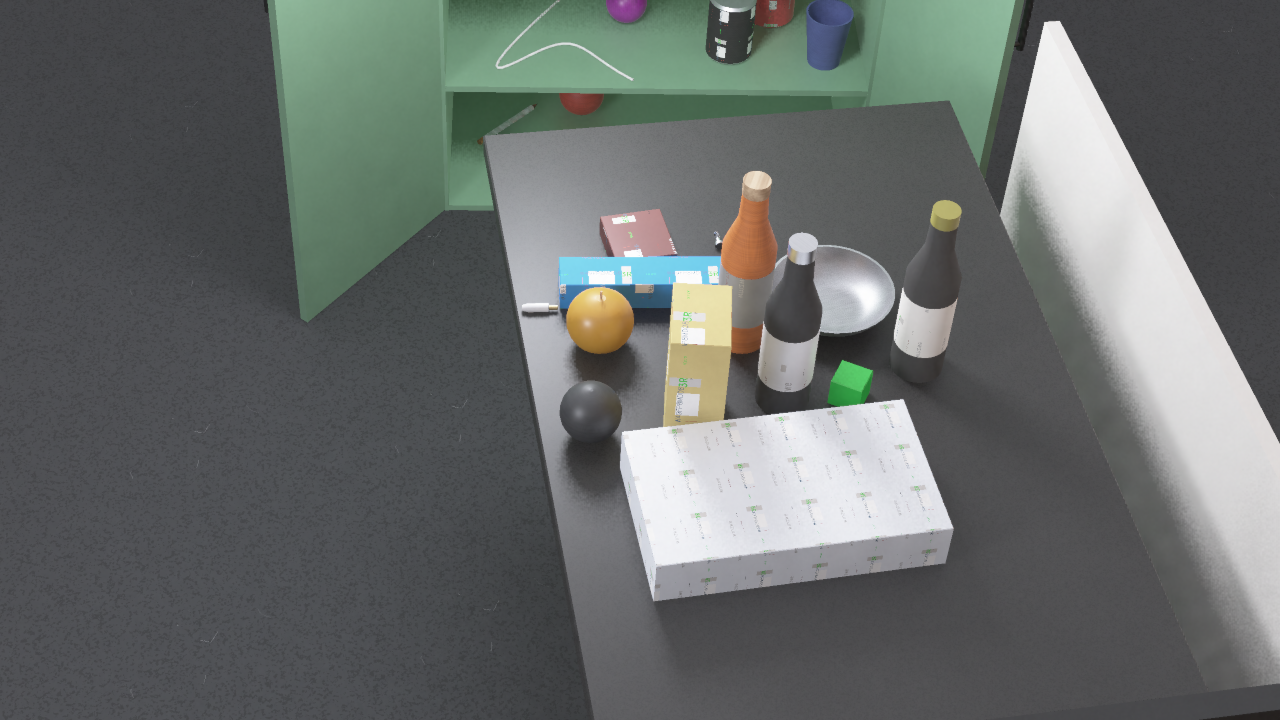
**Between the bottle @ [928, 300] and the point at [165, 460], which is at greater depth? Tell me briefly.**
I think the point at [165, 460].

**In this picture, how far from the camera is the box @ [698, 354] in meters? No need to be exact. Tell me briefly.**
It's about 2.1 m away.

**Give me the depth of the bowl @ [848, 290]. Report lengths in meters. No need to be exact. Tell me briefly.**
I'd say 2.4 m.

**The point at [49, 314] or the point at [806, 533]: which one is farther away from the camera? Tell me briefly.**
The more distant is the point at [49, 314].

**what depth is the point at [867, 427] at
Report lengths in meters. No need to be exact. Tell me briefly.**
2.1 m or so.

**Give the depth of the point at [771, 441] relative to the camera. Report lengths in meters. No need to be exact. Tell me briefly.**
The depth is 2.1 m.

